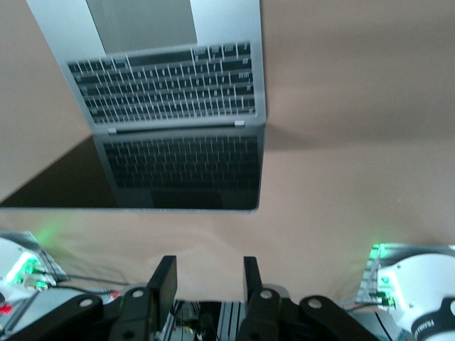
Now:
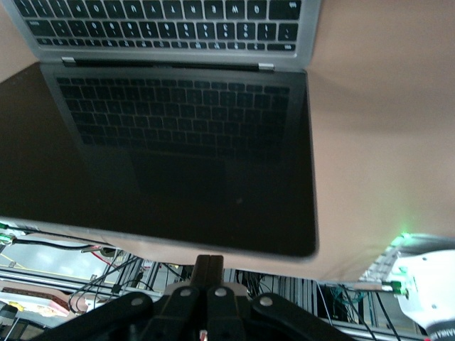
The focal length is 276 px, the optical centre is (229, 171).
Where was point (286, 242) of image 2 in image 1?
[240, 206]
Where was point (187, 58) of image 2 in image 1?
[189, 123]
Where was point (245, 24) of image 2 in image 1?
[223, 99]
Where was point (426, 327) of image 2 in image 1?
[410, 329]
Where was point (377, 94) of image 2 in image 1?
[316, 134]
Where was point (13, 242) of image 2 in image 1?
[49, 288]
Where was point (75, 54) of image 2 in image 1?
[116, 125]
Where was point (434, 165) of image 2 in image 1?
[374, 181]
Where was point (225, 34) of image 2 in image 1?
[211, 106]
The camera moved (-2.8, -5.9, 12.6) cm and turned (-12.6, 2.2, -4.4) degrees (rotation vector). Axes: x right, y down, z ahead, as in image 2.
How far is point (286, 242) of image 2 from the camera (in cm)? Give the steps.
Same point in image 1: (240, 206)
Lens distortion: small
Corrected for the turn = (240, 206) rotated by (12.6, -2.2, 4.4) degrees = (229, 145)
Parallax in y = 145 - 242 = -97 px
Pixels from centre = 145 - 171 = -26 px
Depth = (focal length · move down - pixels from centre · move ahead) / parallax = (276 · (-5.9) - (-26) · 12.6) / (-97) = (-1628.4 - (-327.6)) / (-97) = -1300.8 / (-97) = 13.4 cm
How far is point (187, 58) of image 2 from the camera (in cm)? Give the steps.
Same point in image 1: (189, 123)
Lens distortion: small
Corrected for the turn = (189, 123) rotated by (12.6, -2.2, 4.4) degrees = (182, 53)
Parallax in x = 182 - 187 = -5 px, too small to triangulate
Depth ≈ 28.1 cm
